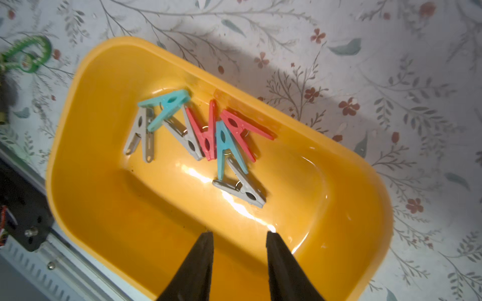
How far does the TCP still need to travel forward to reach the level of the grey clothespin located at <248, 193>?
0.071 meters
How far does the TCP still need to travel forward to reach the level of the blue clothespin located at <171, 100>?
0.114 meters
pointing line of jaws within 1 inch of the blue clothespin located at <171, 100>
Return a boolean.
false
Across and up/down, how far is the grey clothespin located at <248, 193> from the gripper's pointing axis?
0.009 meters right / 0.028 meters down
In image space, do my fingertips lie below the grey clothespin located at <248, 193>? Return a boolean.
true
